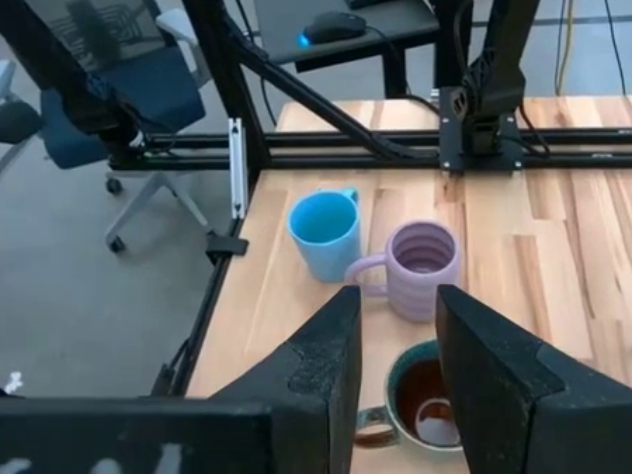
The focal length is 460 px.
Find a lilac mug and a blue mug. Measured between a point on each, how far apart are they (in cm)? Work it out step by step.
Lilac mug: at (422, 256), depth ≈ 55.1 cm
Blue mug: at (325, 215), depth ≈ 60.6 cm
Difference in the image plane ≈ 13.1 cm
Depth difference = 60.6 − 55.1 = 5.5 cm
Total distance = √(difference in the image plane² + depth difference²) = √(13.1² + 5.5²) = 14.2 cm
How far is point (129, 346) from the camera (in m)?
1.517
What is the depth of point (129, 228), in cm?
185.7
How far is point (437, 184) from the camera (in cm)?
70.8
